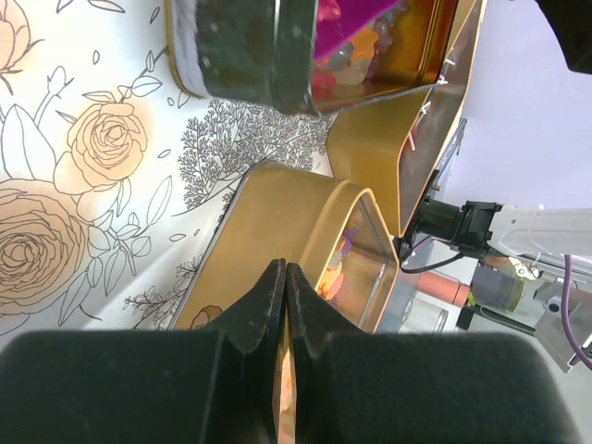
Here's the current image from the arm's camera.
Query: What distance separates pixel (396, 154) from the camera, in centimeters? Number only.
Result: 23.7
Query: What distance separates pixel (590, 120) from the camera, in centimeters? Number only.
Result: 65.7
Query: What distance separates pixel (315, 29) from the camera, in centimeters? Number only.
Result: 10.2
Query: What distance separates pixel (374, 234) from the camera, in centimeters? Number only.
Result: 25.4
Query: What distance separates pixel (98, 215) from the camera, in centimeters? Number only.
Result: 12.0
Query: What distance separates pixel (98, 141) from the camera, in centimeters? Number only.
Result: 11.2
